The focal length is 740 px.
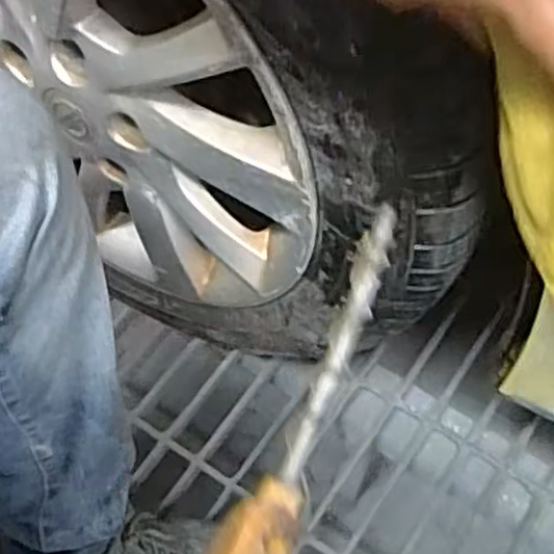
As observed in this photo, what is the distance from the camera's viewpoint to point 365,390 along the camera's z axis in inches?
31.53

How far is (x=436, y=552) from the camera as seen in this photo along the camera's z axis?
0.957 meters

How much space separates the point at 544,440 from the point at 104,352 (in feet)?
1.669

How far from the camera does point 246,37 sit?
1.395 ft

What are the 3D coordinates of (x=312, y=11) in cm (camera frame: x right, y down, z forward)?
(1.7, -13.1, 38.5)

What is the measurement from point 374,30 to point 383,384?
0.485 metres

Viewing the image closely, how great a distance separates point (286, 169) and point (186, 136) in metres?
0.076

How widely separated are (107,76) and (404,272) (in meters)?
0.247

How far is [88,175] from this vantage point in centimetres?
64.6

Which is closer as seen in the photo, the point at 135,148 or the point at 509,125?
the point at 509,125

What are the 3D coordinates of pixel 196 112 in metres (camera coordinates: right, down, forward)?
(-0.056, -0.113, 0.523)

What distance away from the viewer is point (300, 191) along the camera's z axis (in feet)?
1.636

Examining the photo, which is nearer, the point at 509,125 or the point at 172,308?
the point at 509,125

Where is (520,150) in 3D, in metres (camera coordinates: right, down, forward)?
(0.103, -0.053, 0.331)

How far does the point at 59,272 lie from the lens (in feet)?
1.385

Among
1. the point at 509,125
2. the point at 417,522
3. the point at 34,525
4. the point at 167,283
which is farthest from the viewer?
the point at 417,522

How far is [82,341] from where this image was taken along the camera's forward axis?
46.9 cm

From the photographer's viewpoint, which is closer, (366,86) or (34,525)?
(366,86)

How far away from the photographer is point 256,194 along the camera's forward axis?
0.525m

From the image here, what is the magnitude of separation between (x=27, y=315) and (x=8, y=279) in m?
0.042

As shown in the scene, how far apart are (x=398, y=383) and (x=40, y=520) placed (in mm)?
427

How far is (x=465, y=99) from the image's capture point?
1.337 feet

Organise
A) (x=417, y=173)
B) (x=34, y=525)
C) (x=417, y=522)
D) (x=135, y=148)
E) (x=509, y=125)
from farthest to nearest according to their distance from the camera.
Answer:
(x=417, y=522) → (x=135, y=148) → (x=34, y=525) → (x=417, y=173) → (x=509, y=125)
